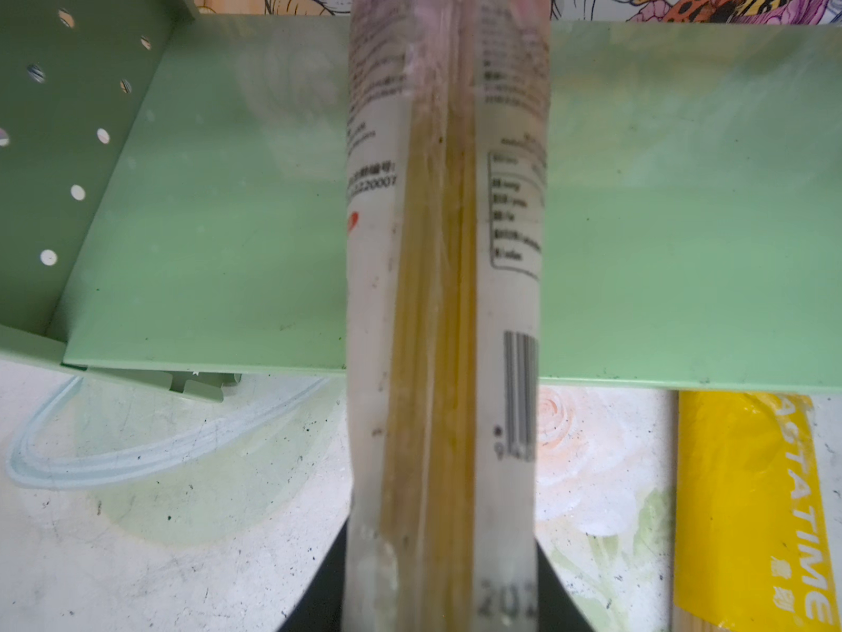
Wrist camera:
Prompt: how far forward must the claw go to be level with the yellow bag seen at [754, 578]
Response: 1.9 inches

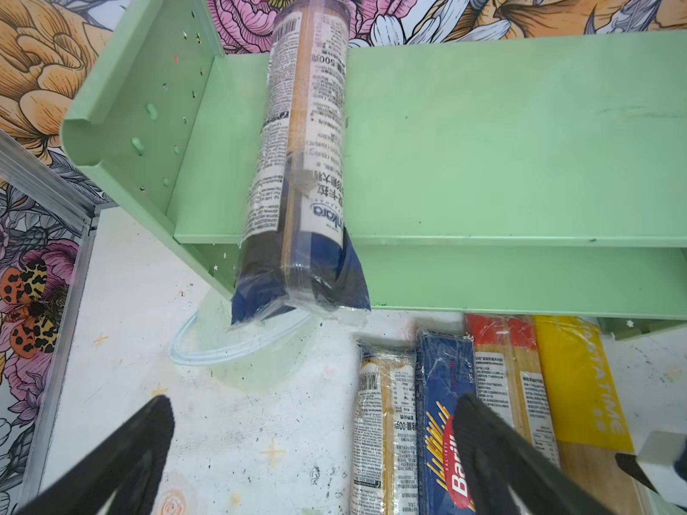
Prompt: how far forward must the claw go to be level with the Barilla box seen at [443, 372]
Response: 7.8 inches

